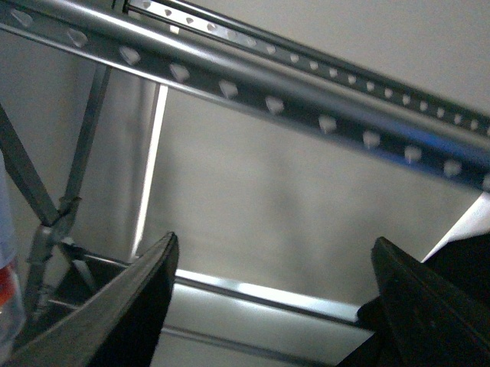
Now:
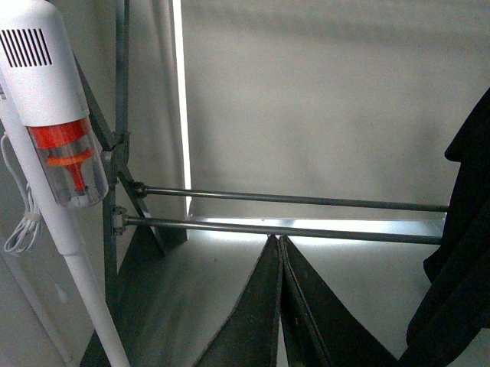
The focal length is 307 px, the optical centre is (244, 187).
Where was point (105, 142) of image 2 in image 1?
[44, 218]
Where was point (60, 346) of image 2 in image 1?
out of view
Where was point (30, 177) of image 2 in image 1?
out of view
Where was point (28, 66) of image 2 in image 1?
out of view
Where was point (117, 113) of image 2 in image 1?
[70, 182]
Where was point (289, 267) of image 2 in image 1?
on the gripper
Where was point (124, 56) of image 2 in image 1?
[91, 128]
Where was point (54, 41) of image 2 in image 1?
out of view
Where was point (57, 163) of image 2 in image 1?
out of view
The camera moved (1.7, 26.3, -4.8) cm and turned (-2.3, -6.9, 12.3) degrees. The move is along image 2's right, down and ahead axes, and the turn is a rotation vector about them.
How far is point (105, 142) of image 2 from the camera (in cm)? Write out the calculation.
Same point in image 1: (44, 218)
Lens distortion: small
With the camera's turn undone = (44, 218) rotated by (2.3, 6.9, -12.3) degrees = (103, 239)
Disparity in y = 239 - 142 = 97 px
Pixels from centre = 239 - 187 = 52 px
Depth = (focal length * move down - pixels from centre * move ahead) / disparity = (307 * 26.3 - 52 * (-4.8)) / 97 = (8074.1 - (-249.6)) / 97 = 8323.7 / 97 = 85.8 cm
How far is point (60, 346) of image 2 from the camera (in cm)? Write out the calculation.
Same point in image 1: out of view, so can't triangulate
Depth ~ 85.8 cm
